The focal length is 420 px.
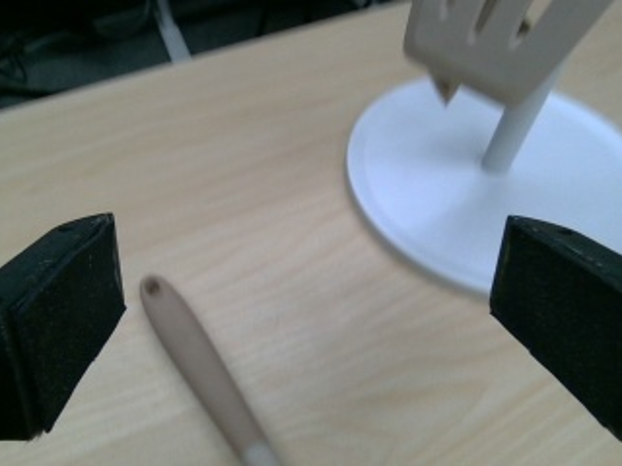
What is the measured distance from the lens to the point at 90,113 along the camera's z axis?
1.155ft

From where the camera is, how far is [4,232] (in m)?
0.279

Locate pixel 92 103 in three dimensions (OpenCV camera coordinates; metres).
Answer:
(-0.195, -0.115, 0.360)

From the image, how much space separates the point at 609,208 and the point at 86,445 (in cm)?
34.6

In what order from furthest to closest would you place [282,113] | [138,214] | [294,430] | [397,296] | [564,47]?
[282,113]
[138,214]
[397,296]
[294,430]
[564,47]

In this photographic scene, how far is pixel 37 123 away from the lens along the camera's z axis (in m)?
0.344

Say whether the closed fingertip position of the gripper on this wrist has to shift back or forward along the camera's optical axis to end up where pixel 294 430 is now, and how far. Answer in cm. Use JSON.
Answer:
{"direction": "forward", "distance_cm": 10.4}

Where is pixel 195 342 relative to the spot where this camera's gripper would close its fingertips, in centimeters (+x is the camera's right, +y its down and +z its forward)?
(-6.3, 5.7, 11.0)

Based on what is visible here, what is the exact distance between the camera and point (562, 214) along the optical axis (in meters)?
0.289

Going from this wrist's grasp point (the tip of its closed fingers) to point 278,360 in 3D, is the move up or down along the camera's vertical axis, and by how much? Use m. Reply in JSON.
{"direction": "down", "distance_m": 0.069}

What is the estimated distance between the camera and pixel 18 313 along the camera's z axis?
5.8 centimetres

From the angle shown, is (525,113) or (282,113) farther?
(282,113)

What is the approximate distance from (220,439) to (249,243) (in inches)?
4.74

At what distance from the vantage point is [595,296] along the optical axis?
7.5 centimetres

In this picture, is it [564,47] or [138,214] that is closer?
[564,47]

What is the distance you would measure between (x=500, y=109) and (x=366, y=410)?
0.850 feet

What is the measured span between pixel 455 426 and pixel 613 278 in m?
0.175

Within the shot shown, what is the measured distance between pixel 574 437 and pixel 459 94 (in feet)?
0.845

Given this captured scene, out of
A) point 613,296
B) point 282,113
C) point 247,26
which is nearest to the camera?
point 613,296

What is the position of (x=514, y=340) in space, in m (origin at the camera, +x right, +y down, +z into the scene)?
(0.114, 0.061, 0.248)

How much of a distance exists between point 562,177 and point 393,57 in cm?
18.9

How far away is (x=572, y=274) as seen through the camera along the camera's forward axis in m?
0.079

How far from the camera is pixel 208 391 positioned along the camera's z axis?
0.687ft

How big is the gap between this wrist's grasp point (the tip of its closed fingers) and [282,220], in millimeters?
181

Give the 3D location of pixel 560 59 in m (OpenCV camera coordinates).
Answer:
(0.105, -0.074, 0.186)

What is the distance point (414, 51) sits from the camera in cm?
22.6

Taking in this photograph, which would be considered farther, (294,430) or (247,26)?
(247,26)
